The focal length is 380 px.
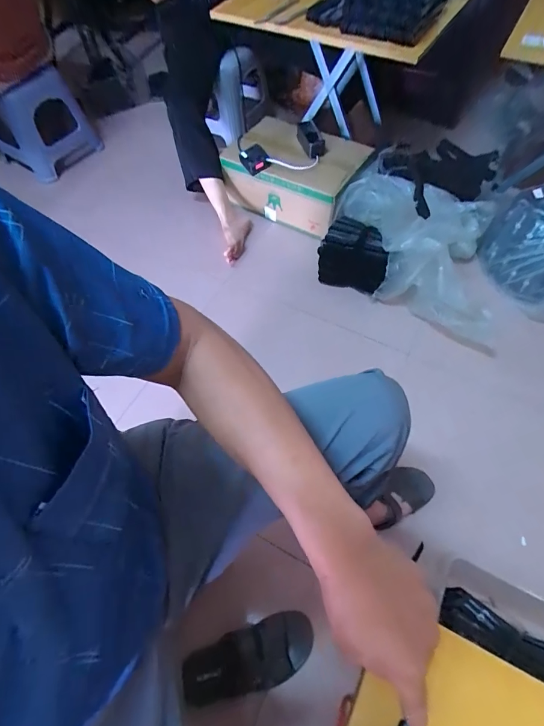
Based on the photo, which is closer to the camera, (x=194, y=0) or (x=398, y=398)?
(x=398, y=398)

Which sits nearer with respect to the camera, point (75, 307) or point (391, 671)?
point (75, 307)

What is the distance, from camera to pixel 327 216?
4.021ft

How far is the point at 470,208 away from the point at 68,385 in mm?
1176

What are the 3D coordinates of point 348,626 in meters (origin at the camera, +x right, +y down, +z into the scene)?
(0.058, 0.198, 0.288)

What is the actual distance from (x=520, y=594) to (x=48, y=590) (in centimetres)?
84.5

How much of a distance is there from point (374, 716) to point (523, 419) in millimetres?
815

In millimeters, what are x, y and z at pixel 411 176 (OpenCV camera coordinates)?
(433, -581, 1190)

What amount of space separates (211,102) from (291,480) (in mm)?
1468

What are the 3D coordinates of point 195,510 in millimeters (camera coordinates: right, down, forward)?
(-96, 186, 481)

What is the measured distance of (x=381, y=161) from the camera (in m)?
1.221

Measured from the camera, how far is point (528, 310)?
3.562 ft

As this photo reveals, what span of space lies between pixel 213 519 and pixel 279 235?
1018 mm

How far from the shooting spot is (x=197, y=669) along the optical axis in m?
0.706

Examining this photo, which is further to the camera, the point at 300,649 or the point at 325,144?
the point at 325,144

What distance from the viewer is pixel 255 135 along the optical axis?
129.4 centimetres

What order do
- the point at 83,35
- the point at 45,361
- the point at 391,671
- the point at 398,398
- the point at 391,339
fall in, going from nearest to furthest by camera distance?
1. the point at 45,361
2. the point at 391,671
3. the point at 398,398
4. the point at 391,339
5. the point at 83,35

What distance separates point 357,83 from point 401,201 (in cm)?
61.9

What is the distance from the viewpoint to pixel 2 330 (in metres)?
0.208

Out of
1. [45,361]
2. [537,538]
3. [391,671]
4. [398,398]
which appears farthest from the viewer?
[537,538]

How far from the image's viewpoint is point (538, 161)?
114.2 centimetres

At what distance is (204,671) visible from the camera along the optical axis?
70.4cm

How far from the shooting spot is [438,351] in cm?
104.5
